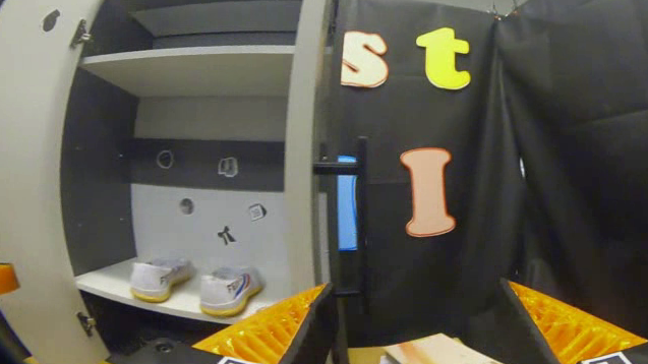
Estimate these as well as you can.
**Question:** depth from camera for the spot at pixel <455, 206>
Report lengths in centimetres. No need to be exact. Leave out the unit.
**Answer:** 98

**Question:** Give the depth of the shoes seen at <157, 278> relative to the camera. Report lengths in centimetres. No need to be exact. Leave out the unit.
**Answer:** 47

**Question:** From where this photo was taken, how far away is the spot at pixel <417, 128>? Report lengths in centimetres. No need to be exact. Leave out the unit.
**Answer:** 99

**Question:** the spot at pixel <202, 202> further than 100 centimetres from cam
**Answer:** No.

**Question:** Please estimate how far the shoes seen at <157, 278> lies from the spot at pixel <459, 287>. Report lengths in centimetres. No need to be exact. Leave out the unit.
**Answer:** 92

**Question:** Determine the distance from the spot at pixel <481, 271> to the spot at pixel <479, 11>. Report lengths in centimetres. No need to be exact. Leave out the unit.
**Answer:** 114

